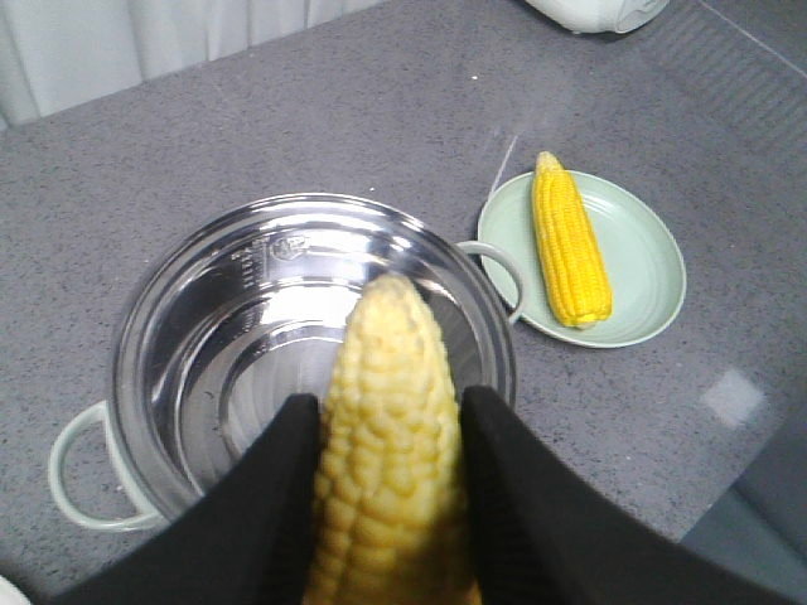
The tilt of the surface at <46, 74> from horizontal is 89°.
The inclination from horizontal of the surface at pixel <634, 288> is 5°.
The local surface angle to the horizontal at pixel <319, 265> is 71°.
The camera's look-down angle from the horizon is 58°.
